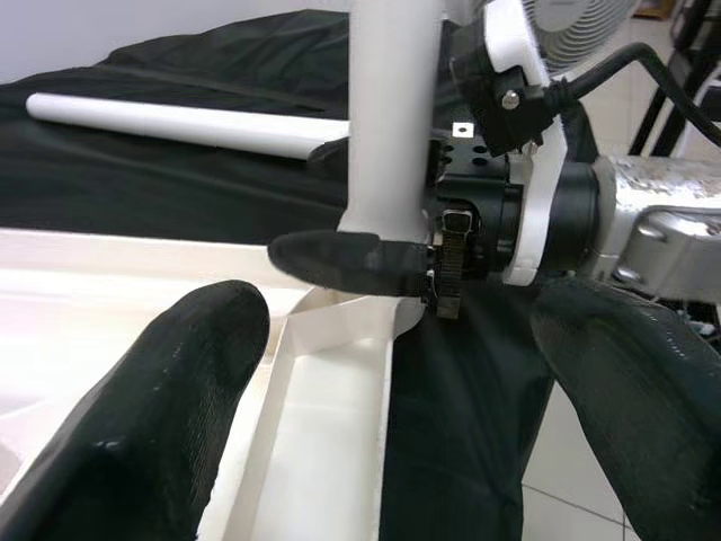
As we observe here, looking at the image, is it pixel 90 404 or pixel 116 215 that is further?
pixel 116 215

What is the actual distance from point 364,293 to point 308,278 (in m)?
0.032

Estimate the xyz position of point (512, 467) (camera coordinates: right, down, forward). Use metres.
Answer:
(0.071, 0.096, 0.224)

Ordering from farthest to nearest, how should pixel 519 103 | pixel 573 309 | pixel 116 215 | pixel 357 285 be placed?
pixel 116 215 → pixel 357 285 → pixel 519 103 → pixel 573 309

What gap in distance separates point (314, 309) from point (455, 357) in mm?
83

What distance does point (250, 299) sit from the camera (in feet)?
0.310

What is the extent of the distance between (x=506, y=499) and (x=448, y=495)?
0.032 m

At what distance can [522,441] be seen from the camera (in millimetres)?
235

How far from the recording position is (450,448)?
0.719ft

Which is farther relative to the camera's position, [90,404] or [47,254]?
[47,254]

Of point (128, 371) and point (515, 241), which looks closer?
point (128, 371)

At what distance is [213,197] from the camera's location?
1.188ft

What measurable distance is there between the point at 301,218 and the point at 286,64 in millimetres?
341

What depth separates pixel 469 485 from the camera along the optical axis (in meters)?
0.208

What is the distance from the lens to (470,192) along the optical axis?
0.200m

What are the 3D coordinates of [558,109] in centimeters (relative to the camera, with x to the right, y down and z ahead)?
(7.0, -6.0, 16.6)

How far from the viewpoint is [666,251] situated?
0.585ft

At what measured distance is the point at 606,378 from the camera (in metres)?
0.077

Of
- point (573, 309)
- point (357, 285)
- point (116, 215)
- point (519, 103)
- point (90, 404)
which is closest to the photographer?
point (90, 404)

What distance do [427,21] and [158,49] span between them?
1.798 ft

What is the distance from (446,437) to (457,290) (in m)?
0.073

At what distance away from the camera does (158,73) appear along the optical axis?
0.554 m

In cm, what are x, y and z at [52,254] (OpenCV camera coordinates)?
(-18.6, -1.1, 26.5)
